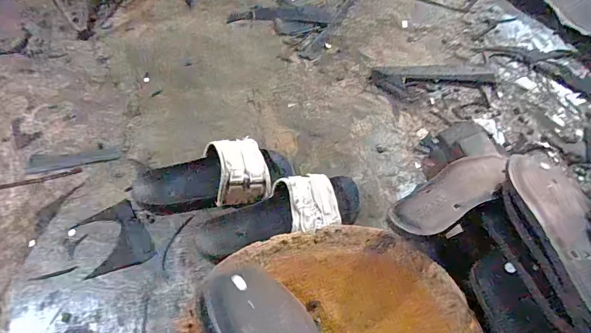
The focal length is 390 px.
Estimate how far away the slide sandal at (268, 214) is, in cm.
58.0
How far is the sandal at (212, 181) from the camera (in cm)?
64.7
